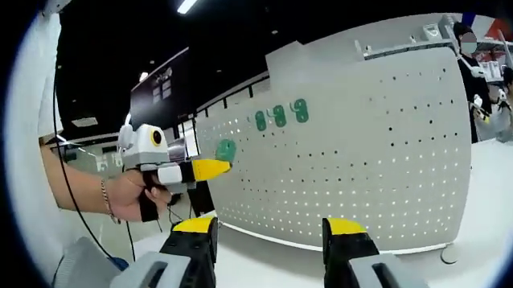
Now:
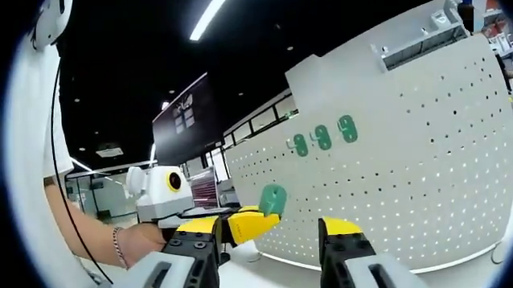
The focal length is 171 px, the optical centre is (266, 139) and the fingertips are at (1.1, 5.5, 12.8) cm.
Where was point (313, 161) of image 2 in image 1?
[269, 136]
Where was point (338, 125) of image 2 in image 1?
[291, 106]
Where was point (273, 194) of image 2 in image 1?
[226, 147]
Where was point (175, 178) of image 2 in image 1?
[157, 135]
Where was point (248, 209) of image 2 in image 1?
[208, 158]
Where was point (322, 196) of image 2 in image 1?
[278, 168]
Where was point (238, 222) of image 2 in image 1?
[199, 163]
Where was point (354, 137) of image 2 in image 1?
[306, 118]
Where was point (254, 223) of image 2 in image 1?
[211, 166]
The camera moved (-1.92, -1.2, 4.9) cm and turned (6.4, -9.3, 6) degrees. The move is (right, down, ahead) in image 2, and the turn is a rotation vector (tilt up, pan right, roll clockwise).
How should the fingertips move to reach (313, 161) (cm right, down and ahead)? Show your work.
Same point in image 1: (269, 136)
Lens distortion: too large to triangulate
Depth ≈ 31.1 cm
Right of the camera ≈ 8.7 cm
Down from the camera ≈ 4.1 cm
From the fingertips = (right, down, depth) − fingertips = (8.7, 4.1, 31.1) − (1.1, 5.5, 12.8) = (7.6, -1.4, 18.3) cm
Between the fingers? no
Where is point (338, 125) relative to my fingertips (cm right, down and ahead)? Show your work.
Same point in image 1: (291, 106)
Lens distortion: too large to triangulate
Depth ≈ 26.6 cm
Right of the camera ≈ 12.0 cm
Down from the camera ≈ -2.4 cm
From the fingertips = (right, down, depth) − fingertips = (12.0, -2.4, 26.6) − (1.1, 5.5, 12.8) = (10.9, -7.9, 13.8) cm
Between the fingers? no
